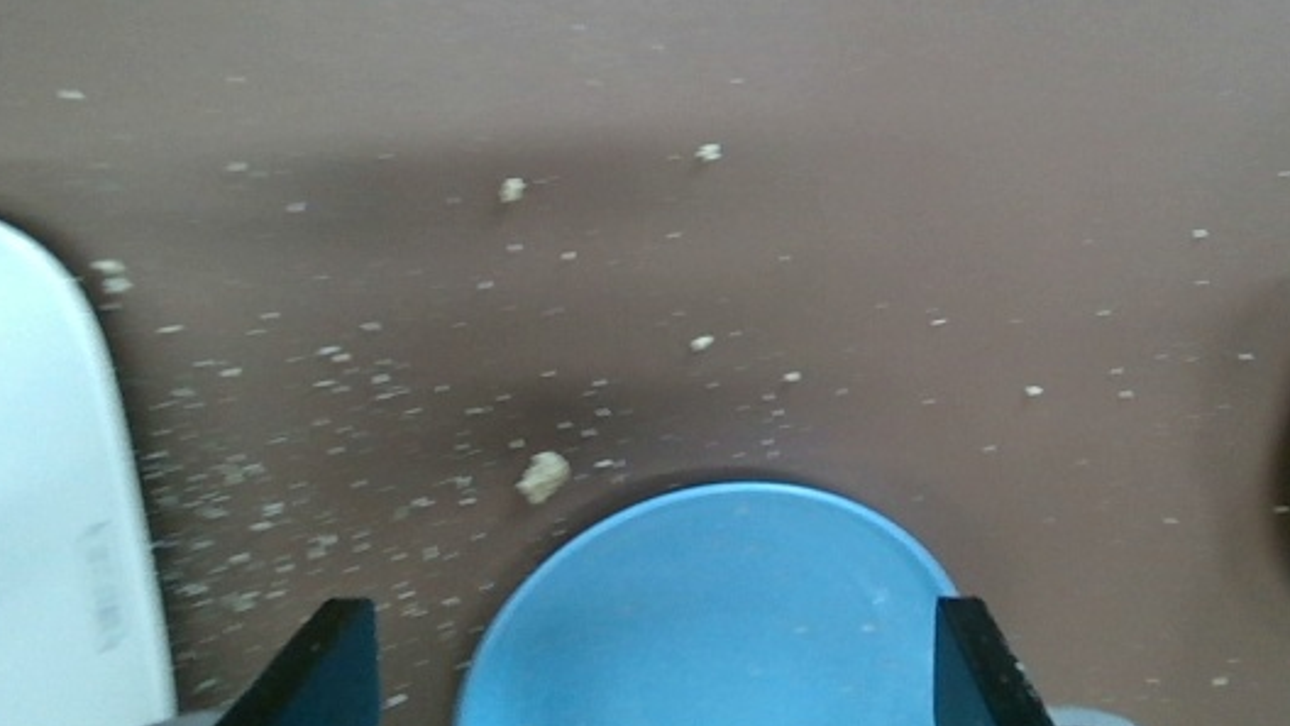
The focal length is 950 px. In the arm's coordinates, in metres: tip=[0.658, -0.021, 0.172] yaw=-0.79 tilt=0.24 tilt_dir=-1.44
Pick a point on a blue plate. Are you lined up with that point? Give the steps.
Blue plate: at (714, 666)
Where the gripper would land: (591, 322)
Gap right in the image ≈ 0.041 m
Gap up in the image ≈ -0.141 m
Image right, in the arm's axes = (cos(yaw), sin(yaw)) = (cos(-0.79), sin(-0.79)) = (0.704, -0.710)
Image up, in the arm's axes = (-sin(yaw), cos(yaw)) = (0.710, 0.704)
Move = gap right × image right + gap up × image up = 0.041 × (0.704, -0.710) + (-0.141) × (0.710, 0.704) = (-0.071, -0.128) m
New position = tip + move = (0.658, -0.021) + (-0.071, -0.128) = (0.587, -0.149) m
Length of the move = √((-0.071)² + (-0.128)²) = 0.146 m
Lined up (within 0.02 m)? 0.146 ≥ 0.02, so no
